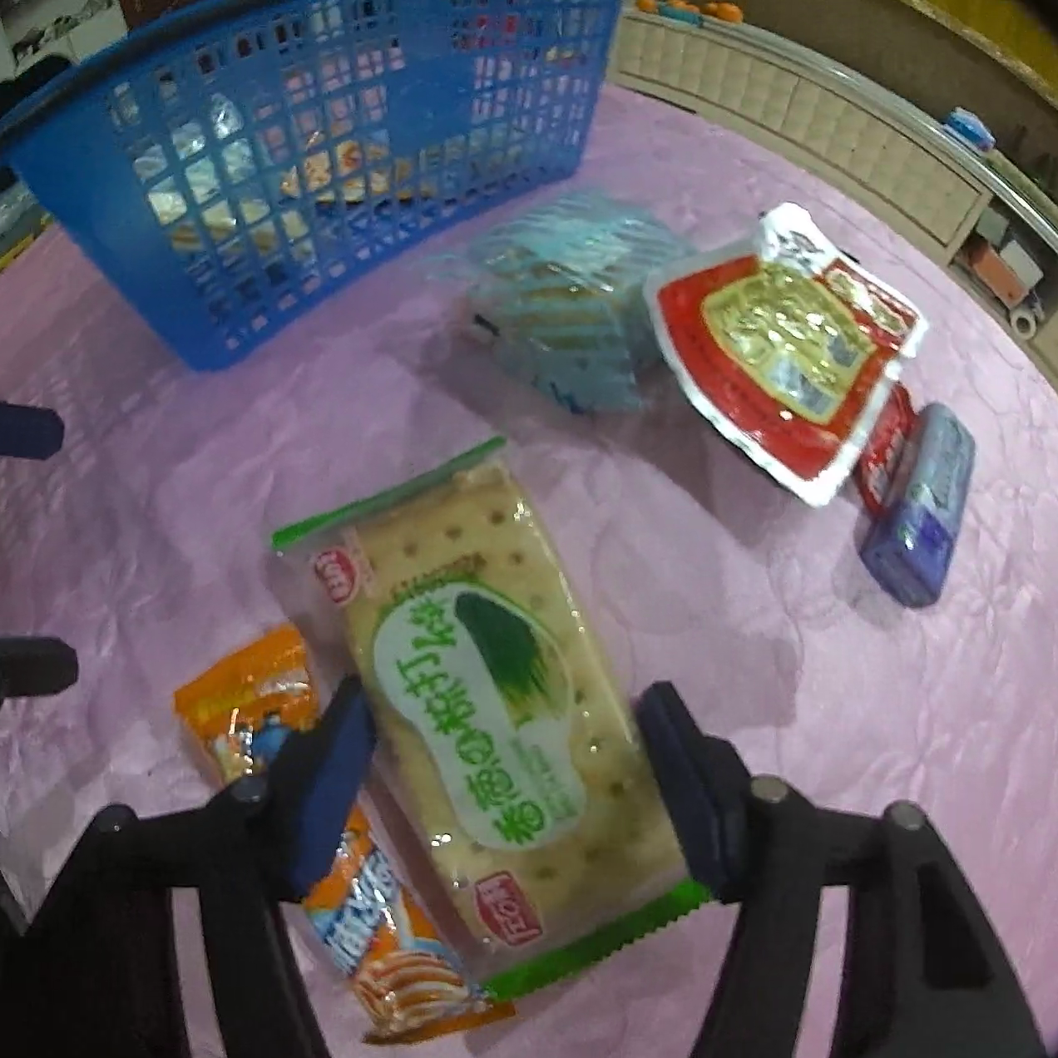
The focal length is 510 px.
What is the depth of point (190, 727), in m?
0.098
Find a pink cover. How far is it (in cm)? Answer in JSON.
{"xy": [872, 714], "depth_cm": 10.7}
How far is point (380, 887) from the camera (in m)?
0.093
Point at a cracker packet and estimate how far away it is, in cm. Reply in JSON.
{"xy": [526, 789], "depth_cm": 9.9}
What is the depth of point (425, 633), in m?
0.107
